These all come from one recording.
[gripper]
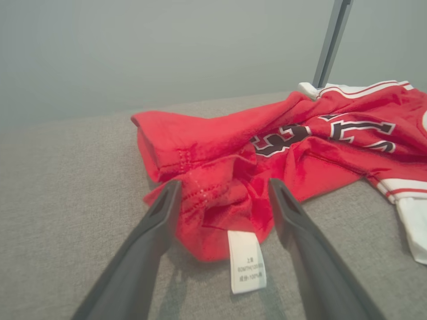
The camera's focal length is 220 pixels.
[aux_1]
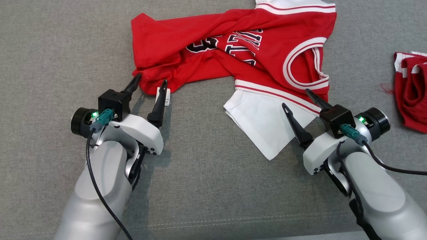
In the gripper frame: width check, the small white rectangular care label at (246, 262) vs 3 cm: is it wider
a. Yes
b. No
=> b
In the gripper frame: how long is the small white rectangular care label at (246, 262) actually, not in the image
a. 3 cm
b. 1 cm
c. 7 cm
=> a
